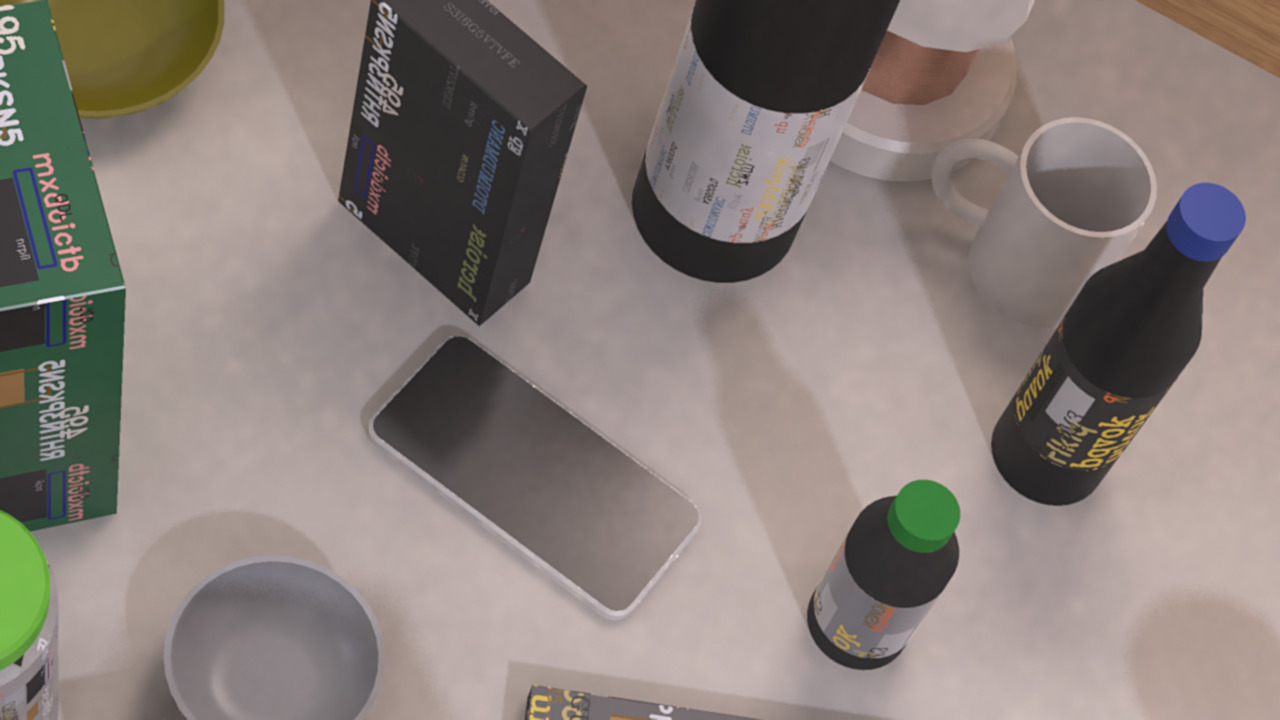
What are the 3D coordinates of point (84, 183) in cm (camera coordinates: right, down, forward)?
(-22.6, -7.2, 111.3)

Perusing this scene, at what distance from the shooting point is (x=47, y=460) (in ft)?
3.950

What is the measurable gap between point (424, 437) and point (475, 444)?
2.5cm

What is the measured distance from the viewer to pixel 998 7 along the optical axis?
4.310ft

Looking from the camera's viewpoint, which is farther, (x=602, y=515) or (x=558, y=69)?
(x=602, y=515)

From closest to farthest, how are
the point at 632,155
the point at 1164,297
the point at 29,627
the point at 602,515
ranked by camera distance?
1. the point at 29,627
2. the point at 1164,297
3. the point at 602,515
4. the point at 632,155

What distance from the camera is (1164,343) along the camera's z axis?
1239 mm

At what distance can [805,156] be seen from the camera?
130.3 cm

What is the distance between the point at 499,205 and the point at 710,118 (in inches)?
4.28

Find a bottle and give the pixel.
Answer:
(1115, 355)

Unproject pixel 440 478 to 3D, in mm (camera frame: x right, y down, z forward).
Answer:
(-95, 57, 1305)

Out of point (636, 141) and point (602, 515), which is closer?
point (602, 515)

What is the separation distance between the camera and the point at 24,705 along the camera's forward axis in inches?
44.53

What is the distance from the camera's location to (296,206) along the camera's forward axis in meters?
1.373

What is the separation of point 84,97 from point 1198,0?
610 millimetres

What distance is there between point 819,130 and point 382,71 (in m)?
0.206

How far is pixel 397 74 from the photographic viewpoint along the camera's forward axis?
1.257m

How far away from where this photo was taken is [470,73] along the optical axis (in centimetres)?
121.6
